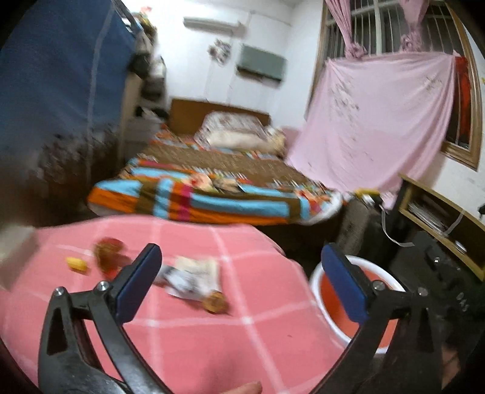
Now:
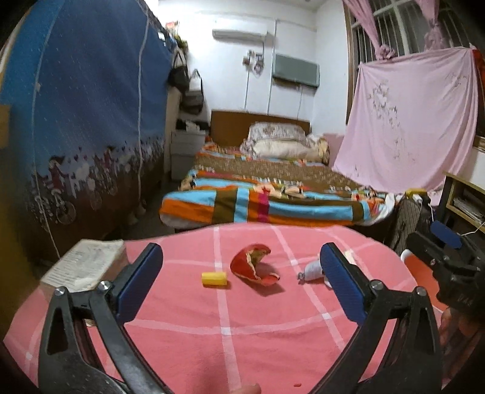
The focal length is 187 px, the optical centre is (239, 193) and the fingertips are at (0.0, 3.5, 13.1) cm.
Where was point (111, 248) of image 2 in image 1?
[22, 234]
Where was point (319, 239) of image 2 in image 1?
[207, 239]
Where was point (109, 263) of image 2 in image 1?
[16, 248]
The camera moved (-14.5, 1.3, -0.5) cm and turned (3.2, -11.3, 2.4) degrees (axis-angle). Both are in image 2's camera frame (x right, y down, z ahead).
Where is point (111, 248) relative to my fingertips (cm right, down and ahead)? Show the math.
Same point in image 1: (22, 234)
Lens distortion: too large to triangulate
Depth ≈ 20.6 cm
Right of the camera ≈ -17.8 cm
Down from the camera ≈ 7.7 cm
Offset = (right, down, depth) - fingertips = (-17.8, 7.7, 20.6) - (0.0, 3.5, 13.1) = (-17.8, 4.2, 7.5) cm
Is that point where the fingertips would close? no
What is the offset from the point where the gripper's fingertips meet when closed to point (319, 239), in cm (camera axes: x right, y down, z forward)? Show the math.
Same point in image 1: (207, 239)
Lens distortion: too large to triangulate
Depth ≈ 29.8 cm
Right of the camera ≈ 14.0 cm
Down from the camera ≈ 8.1 cm
Offset = (right, down, depth) - fingertips = (14.0, 8.1, 29.8) - (0.0, 3.5, 13.1) = (14.0, 4.6, 16.7) cm
Is that point where the fingertips would close? no
